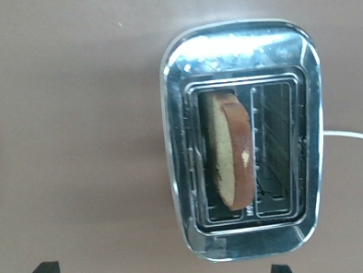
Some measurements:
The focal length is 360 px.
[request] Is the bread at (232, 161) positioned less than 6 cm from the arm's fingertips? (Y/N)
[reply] N.
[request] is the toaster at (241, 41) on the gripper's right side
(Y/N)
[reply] Y.
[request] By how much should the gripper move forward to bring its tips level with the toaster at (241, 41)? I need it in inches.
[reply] The toaster at (241, 41): 6.7 in.
